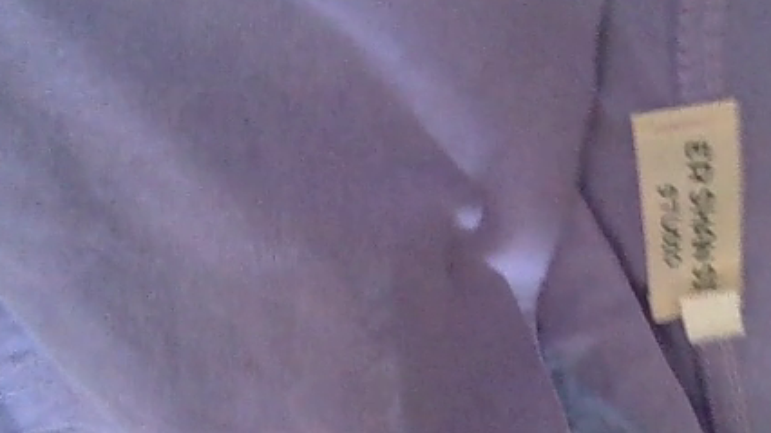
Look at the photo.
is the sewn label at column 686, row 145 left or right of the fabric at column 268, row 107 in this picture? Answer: Right
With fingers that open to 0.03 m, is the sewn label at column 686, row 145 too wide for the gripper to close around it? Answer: No
